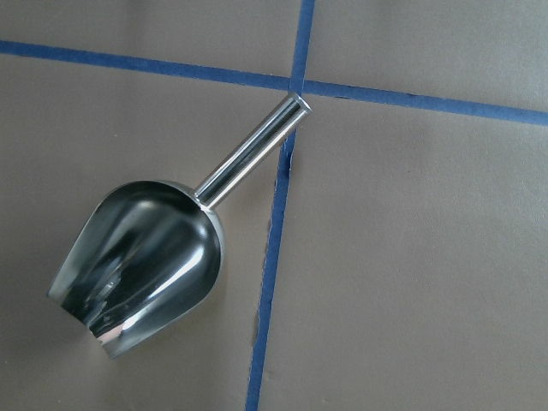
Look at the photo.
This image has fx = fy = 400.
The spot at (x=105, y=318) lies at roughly 30 cm from the camera.
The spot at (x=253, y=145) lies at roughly 26 cm from the camera.
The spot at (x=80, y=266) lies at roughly 29 cm from the camera.
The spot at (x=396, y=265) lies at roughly 31 cm from the camera.
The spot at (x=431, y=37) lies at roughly 30 cm from the camera.
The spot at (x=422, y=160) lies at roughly 31 cm from the camera.
